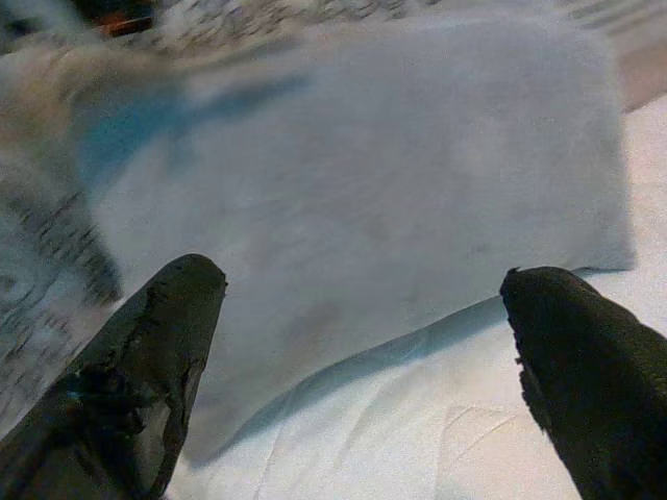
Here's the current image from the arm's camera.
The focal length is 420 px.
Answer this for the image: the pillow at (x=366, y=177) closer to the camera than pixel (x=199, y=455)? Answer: yes
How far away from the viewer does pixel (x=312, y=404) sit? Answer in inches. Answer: 11.9
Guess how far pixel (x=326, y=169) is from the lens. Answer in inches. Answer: 9.5
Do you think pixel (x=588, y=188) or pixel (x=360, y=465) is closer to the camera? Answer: pixel (x=360, y=465)
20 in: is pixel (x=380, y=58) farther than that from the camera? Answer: no
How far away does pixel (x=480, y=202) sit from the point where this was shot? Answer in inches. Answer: 10.7
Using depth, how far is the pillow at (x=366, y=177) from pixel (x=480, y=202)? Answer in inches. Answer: 3.2
